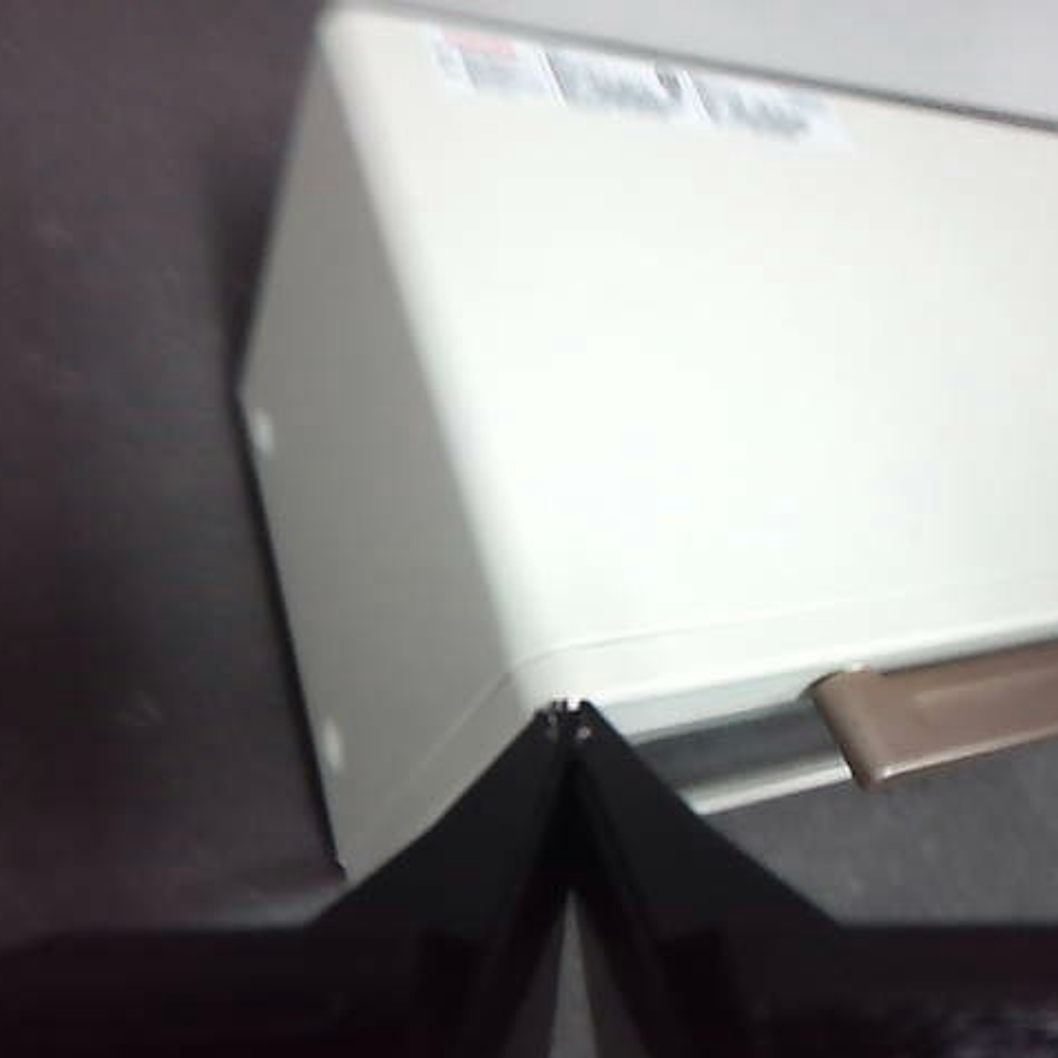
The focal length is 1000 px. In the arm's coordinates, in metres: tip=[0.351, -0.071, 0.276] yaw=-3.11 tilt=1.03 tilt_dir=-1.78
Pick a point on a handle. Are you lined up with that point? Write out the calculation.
Handle: at (1010, 702)
Going straight down, the gripper lands at: (444, 907)
Error right in the image ≈ 0.149 m
Error up in the image ≈ 0.069 m
Image right, in the arm's axes = (cos(yaw), sin(yaw)) = (cos(-3.11), sin(-3.11)) = (-1.000, -0.032)
Image up, in the arm's axes = (-sin(yaw), cos(yaw)) = (0.032, -1.000)
Move = error right · image right + error up · image up = 0.149 · (-1.000, -0.032) + 0.069 · (0.032, -1.000) = (-0.147, -0.074) m
New position = tip + move = (0.351, -0.071) + (-0.147, -0.074) = (0.204, -0.145) m
Length of the move = √((-0.147)² + (-0.074)²) = 0.165 m
Lined up (within 0.02 m)? 0.165 ≥ 0.02, so no
